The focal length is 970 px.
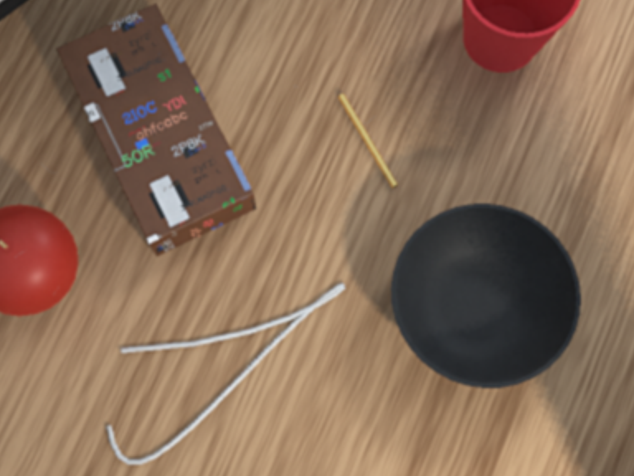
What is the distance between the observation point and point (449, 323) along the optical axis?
70.0 centimetres

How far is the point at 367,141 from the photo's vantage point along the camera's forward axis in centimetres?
73.7

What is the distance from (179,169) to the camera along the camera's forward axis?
2.283 ft

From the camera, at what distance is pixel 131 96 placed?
71.1 cm

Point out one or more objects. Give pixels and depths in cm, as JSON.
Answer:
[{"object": "box", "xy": [157, 129], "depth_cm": 70.4}, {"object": "bowl", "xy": [486, 296], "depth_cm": 70.5}]

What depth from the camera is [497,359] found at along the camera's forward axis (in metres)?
0.687

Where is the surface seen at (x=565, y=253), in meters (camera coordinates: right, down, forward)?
(0.171, 0.011, 0.673)

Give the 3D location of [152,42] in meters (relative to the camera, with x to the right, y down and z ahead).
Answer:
(-0.122, -0.145, 0.723)

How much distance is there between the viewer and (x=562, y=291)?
68.2 centimetres

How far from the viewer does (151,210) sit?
2.255 feet

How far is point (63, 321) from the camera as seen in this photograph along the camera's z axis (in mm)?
704
